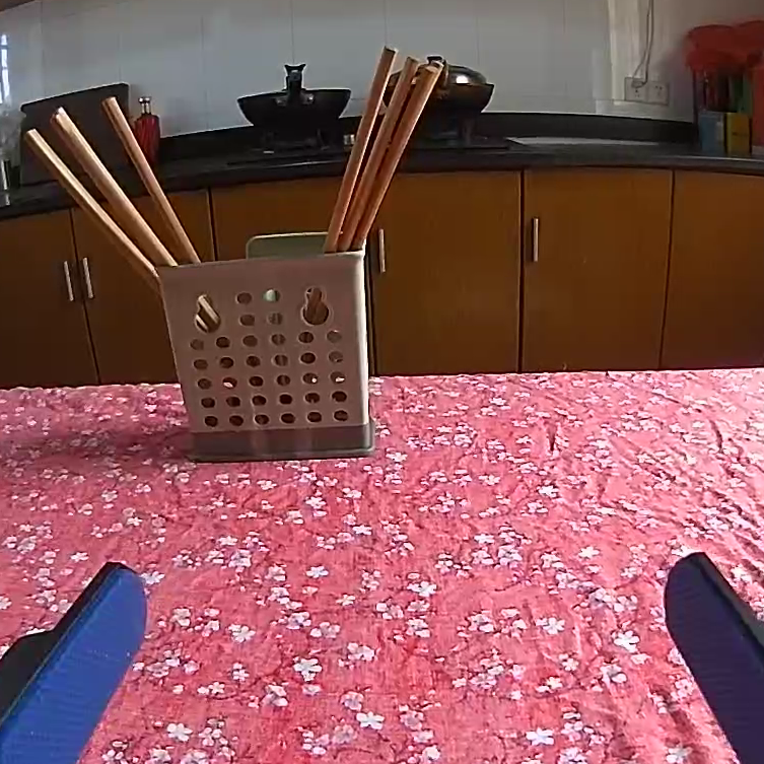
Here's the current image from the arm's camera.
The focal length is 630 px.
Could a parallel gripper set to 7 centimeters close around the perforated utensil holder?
no
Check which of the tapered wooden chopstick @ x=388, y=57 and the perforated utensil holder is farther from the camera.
the perforated utensil holder
